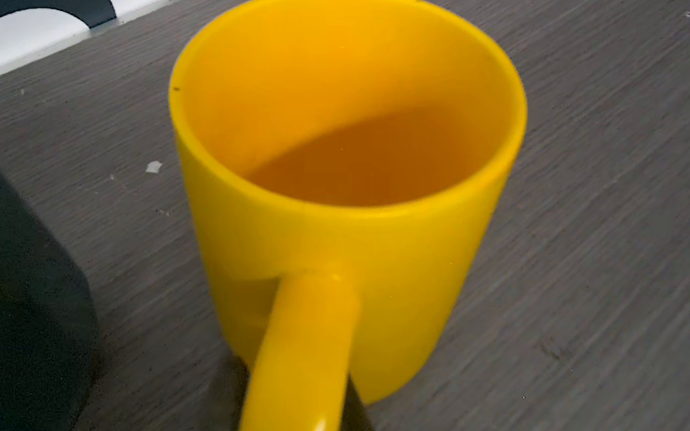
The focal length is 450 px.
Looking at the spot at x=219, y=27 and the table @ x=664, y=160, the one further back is the table @ x=664, y=160.
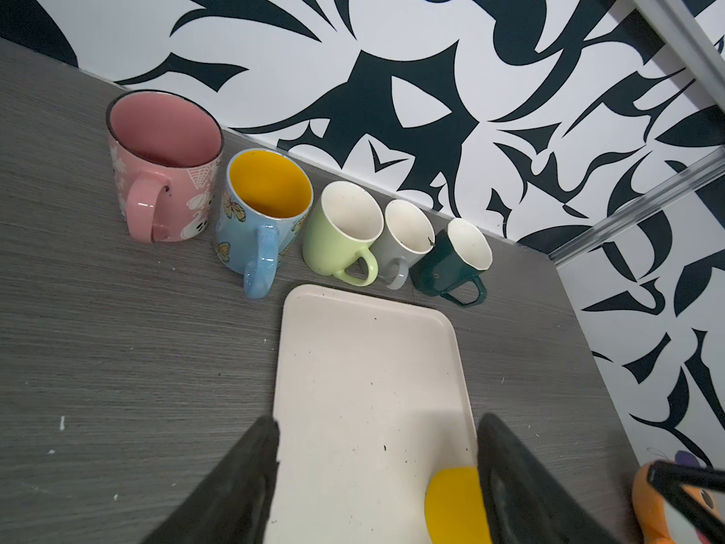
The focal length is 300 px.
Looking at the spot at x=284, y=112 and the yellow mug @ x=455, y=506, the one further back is the spot at x=284, y=112.
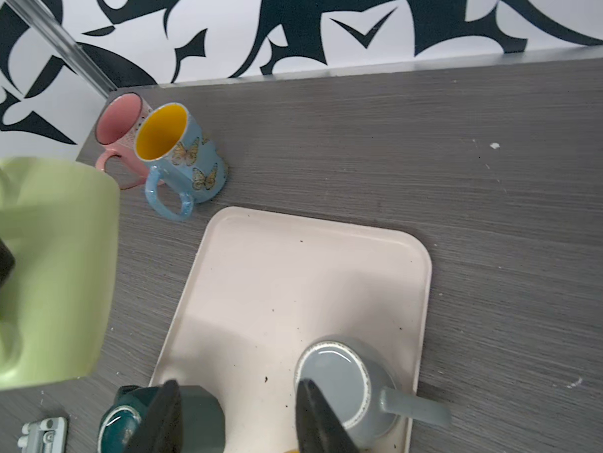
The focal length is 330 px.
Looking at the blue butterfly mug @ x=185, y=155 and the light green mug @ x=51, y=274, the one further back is the blue butterfly mug.
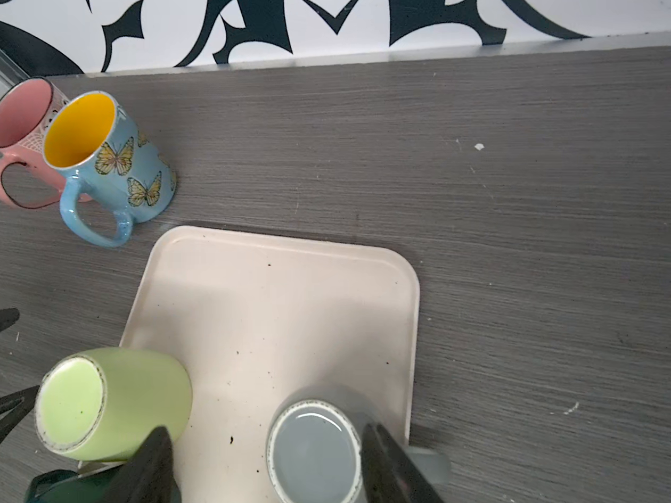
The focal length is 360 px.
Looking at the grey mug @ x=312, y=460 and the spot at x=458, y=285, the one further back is the spot at x=458, y=285.
